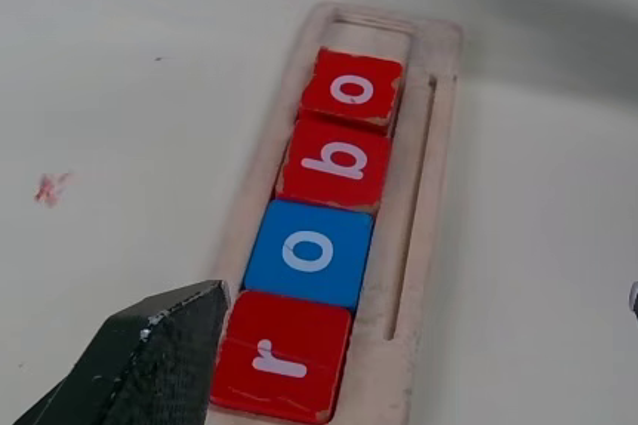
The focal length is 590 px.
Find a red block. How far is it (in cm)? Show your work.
Position in the image: (281, 351)
Opposite edges: (269, 415), (292, 299)
Size in the image = √((292 − 269)² + (415 − 299)²) = 118 px
True size ≈ 3.1 cm
Distance from the camera = focal length × true size / size in the image = 590 × 3.1 / 118 = 15.5 cm
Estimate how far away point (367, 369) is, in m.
0.152
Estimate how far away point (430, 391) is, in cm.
15.4
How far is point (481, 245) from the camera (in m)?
0.179
